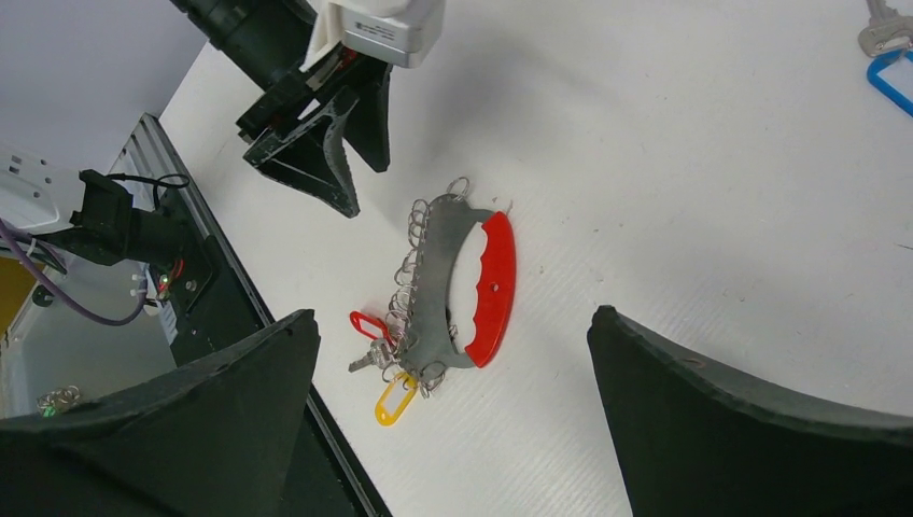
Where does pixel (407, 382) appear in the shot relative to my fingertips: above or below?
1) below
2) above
1
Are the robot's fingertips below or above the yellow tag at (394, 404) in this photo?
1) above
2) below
1
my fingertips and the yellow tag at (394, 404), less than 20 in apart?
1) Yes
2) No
1
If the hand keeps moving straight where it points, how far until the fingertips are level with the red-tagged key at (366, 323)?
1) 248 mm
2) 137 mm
2
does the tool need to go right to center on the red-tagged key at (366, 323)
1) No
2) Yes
1
